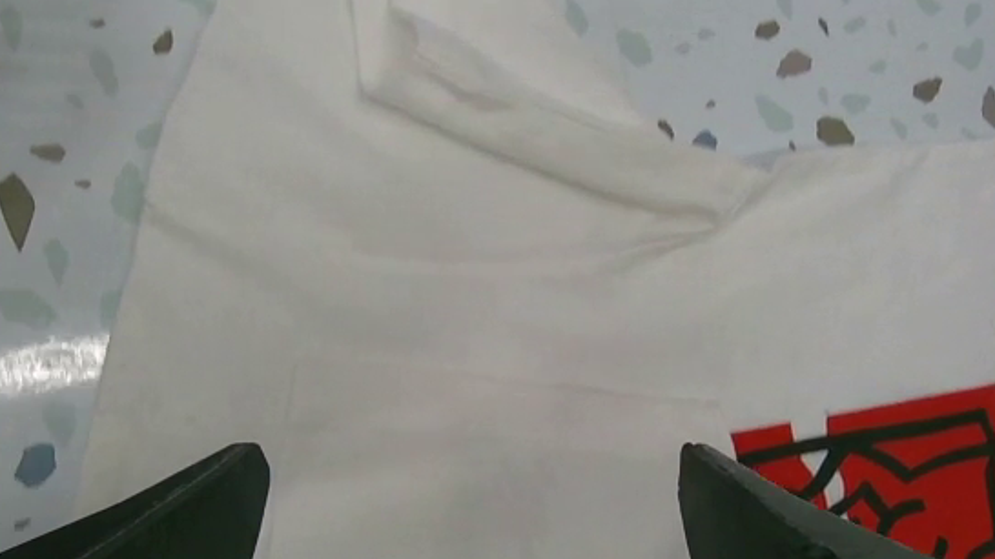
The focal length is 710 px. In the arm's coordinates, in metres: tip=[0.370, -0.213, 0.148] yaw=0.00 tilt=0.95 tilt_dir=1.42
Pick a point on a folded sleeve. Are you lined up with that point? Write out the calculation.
Folded sleeve: pixel (498, 90)
Where the gripper would land if it went straight down: (409, 433)
Error right in the image ≈ 0.033 m
Error up in the image ≈ 0.142 m
Image right, in the arm's axes = (cos(yaw), sin(yaw)) = (cos(0.00), sin(0.00)) = (1.000, 0.000)
Image up, in the arm's axes = (-sin(yaw), cos(yaw)) = (0.000, 1.000)
Move = error right × image right + error up × image up = 0.033 × (1.000, 0.000) + 0.142 × (0.000, 1.000) = (0.033, 0.142) m
Target = tip + move = (0.370, -0.213) + (0.033, 0.142) = (0.403, -0.071) m
Length of the move = √(0.033² + 0.142²) = 0.146 m
Lined up (within 0.02 m)? 0.146 ≥ 0.02, so no
